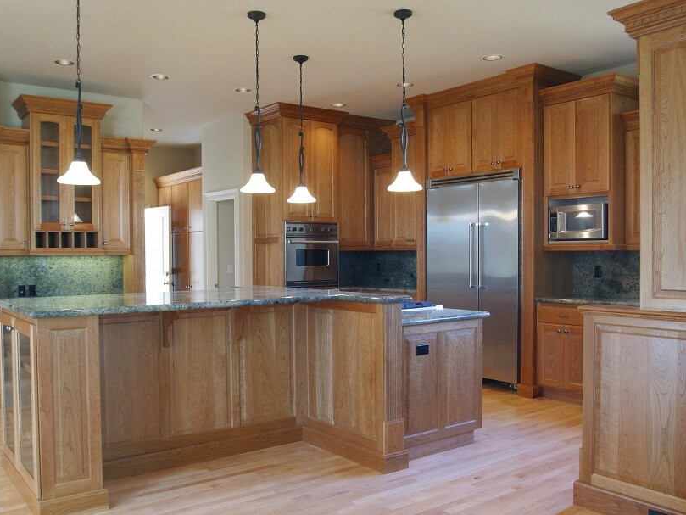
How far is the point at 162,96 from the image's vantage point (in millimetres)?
6233

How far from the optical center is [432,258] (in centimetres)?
614

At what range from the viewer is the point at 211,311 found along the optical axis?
384cm

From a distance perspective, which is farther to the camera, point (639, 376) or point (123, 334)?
point (123, 334)

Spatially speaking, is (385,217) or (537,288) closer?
(537,288)

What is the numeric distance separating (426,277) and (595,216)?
1.74 m

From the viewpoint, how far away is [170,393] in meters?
3.70

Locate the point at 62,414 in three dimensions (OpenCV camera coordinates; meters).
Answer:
(-1.34, 0.75, 3.04)

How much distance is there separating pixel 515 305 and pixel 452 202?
45.5 inches

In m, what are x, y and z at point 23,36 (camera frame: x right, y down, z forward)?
(-2.25, -1.55, 4.46)

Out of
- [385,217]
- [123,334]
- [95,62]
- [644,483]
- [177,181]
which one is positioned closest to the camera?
[644,483]

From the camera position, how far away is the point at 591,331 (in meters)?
3.09

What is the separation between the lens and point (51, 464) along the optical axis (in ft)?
9.79

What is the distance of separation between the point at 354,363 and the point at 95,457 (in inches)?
58.9

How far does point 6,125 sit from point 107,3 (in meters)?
2.31

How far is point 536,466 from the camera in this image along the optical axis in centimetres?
371

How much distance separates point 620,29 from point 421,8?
1.47 meters

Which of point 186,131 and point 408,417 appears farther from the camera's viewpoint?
point 186,131

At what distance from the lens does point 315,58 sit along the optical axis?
5.10 metres

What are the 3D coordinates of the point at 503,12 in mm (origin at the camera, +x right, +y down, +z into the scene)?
(1041, -1592, 4122)

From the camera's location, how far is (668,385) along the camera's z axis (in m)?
2.82

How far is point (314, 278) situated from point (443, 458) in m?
3.14

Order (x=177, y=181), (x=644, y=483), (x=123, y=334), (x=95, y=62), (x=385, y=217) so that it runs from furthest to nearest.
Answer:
(x=177, y=181) → (x=385, y=217) → (x=95, y=62) → (x=123, y=334) → (x=644, y=483)
